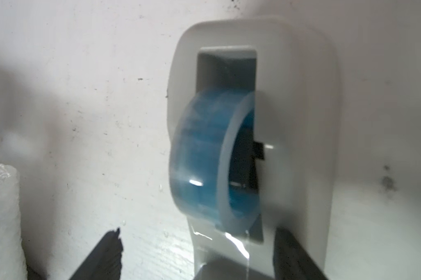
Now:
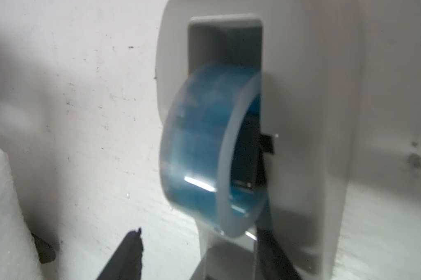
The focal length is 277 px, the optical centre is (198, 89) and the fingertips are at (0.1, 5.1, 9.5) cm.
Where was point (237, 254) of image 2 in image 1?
[231, 268]
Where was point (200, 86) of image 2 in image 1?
[204, 103]
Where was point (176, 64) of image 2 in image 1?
[186, 84]
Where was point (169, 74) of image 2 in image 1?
[179, 94]
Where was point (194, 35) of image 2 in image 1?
[201, 62]
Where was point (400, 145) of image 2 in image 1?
[375, 167]
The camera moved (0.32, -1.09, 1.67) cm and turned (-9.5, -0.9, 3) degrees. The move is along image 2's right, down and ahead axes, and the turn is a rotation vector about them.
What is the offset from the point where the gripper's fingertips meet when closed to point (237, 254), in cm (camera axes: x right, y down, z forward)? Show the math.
Same point in image 1: (231, 268)
Lens distortion: small
With the camera's turn undone = (231, 268) rotated by (9.5, 0.9, -3) degrees = (240, 207)
Shift in y = 207 - 254 = -47 px
Pixels from centre = 207 - 89 = 118 px
Depth = (focal length · move down - pixels from centre · move ahead) / shift = (277 · (-1.09) - 118 · 1.67) / (-47) = (-301.93 - 197.06) / (-47) = -498.99 / (-47) = 10.6 cm
Right of the camera ≈ 1.5 cm
Down from the camera ≈ 5.9 cm
From the fingertips = (right, down, depth) - fingertips = (1.5, 5.9, 10.6) - (0.1, 5.1, 9.5) = (1.4, 0.8, 1.1) cm
Is that point where the fingertips would close? maybe
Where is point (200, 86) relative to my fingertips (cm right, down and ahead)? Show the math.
Same point in image 1: (204, 103)
Lens distortion: small
With the camera's turn undone = (204, 103) rotated by (9.5, 0.9, -3) degrees = (208, 56)
Shift in y = 56 - 86 = -30 px
Pixels from centre = 56 - 89 = -33 px
Depth = (focal length · move down - pixels from centre · move ahead) / shift = (277 · (-1.09) - (-33) · 1.67) / (-30) = (-301.93 - (-55.11)) / (-30) = -246.82 / (-30) = 8.2 cm
Right of the camera = (x - centre x) · depth / focal length = (200 - 198) · 8.2 / 277 = 0.1 cm
Down from the camera = (y - centre y) · depth / focal length = (86 - 89) · 8.2 / 277 = -0.1 cm
From the fingertips = (right, down, depth) - fingertips = (0.1, -0.1, 8.2) - (0.1, 5.1, 9.5) = (0.0, -5.2, -1.3) cm
Is that point where the fingertips would close? no
